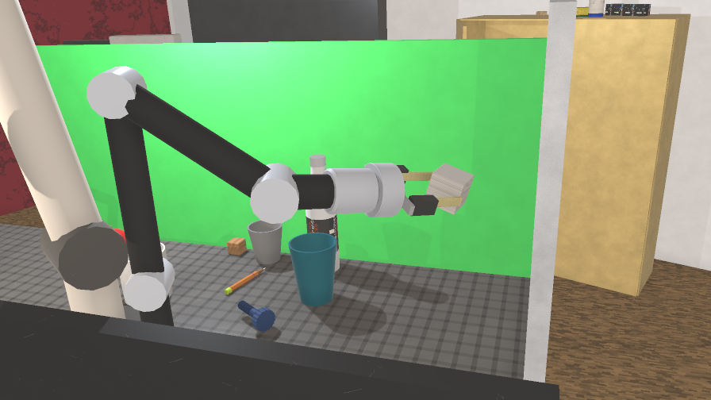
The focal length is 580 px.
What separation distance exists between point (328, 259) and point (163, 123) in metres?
0.394

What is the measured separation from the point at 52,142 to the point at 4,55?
0.123 meters

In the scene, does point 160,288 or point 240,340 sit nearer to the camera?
point 240,340

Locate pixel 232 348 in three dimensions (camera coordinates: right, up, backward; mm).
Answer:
(-82, -98, -385)

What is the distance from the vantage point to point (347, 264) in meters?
1.177

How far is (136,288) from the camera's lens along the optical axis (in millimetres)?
807

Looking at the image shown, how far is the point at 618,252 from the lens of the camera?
251.4 cm

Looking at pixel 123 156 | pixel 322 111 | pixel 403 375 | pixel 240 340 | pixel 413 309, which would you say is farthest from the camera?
pixel 322 111

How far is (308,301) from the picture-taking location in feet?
3.370

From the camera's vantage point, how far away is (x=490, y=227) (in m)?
1.397

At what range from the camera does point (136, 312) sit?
967mm

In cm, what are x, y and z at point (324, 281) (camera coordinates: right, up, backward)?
(-5.3, -14.1, -101.2)

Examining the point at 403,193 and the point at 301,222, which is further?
the point at 301,222

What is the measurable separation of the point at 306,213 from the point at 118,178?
1.364 ft

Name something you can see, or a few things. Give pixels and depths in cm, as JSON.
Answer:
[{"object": "cube", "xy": [236, 246], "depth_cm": 123.0}, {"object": "pencil", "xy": [243, 282], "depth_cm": 110.9}, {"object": "cup", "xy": [314, 267], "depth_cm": 99.2}]

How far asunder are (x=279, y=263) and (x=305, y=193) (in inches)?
20.10

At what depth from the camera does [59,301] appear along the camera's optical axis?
1085mm

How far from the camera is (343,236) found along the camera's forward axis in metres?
1.528
